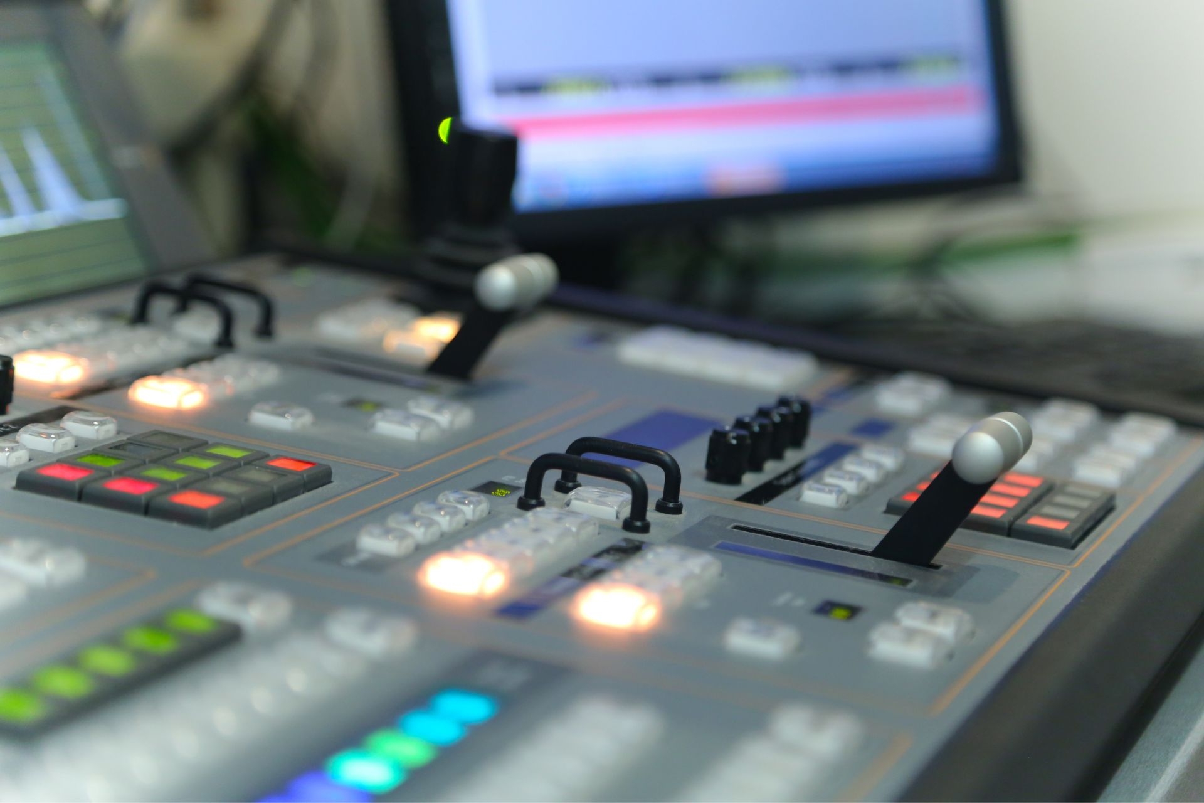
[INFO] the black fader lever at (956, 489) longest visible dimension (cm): 8.2
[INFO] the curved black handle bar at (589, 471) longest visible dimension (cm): 5.3
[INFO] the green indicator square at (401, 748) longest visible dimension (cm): 2.5
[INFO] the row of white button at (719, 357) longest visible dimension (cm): 11.4
